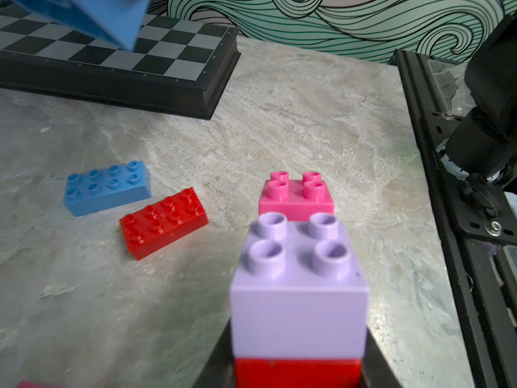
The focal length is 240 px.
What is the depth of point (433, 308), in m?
0.21
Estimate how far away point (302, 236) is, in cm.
6.9
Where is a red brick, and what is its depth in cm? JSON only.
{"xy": [298, 370], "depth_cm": 5.8}
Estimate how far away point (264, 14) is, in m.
0.51
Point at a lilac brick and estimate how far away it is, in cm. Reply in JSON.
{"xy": [300, 293], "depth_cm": 5.3}
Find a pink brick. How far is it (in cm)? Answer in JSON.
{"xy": [296, 200], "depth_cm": 9.0}
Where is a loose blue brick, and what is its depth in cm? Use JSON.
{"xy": [106, 186], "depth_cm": 22.2}
